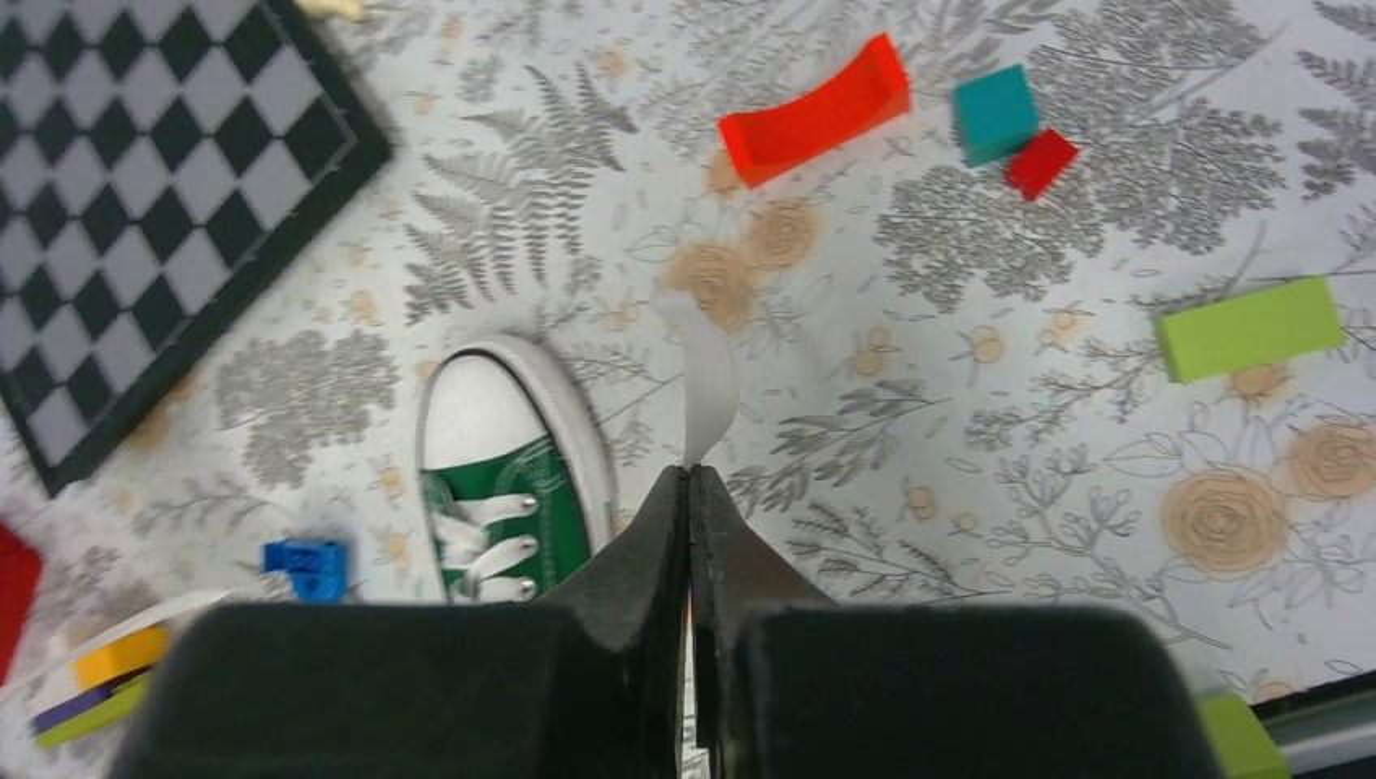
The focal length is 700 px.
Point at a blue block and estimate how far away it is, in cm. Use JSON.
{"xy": [995, 109], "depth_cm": 26.0}
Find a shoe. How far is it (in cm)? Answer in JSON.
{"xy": [518, 494], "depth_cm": 29.5}
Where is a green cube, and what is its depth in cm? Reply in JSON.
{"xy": [1268, 325], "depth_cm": 24.4}
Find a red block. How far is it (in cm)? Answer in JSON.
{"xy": [1044, 158], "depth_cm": 26.3}
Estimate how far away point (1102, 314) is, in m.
0.271
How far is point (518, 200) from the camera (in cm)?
34.9
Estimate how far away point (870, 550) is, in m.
0.297
